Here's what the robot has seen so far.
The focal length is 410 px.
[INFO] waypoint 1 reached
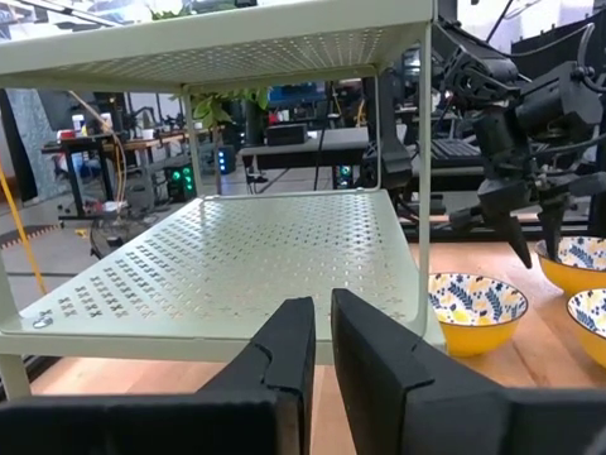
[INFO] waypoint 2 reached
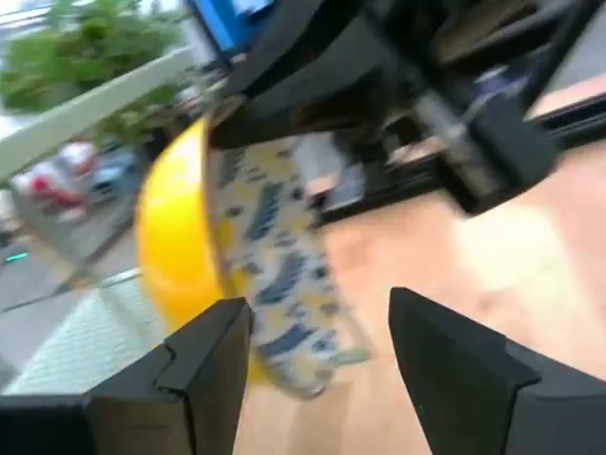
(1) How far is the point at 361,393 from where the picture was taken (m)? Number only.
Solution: 0.340
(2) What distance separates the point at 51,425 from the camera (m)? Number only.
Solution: 0.034
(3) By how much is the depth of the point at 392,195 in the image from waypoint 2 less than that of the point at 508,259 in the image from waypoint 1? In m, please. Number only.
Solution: 0.088
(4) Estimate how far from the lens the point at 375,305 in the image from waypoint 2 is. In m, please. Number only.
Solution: 0.419
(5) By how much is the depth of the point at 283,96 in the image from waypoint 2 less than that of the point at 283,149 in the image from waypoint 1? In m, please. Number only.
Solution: 0.998
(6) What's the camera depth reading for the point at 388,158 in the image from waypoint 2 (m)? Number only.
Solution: 0.596
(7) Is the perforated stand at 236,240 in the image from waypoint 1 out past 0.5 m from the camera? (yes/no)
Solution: No
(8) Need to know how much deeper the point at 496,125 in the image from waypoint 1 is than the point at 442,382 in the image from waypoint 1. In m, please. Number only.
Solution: 0.444
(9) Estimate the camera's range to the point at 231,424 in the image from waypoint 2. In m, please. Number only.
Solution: 0.083
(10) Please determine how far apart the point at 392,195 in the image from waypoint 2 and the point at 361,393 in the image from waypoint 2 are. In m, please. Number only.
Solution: 0.296
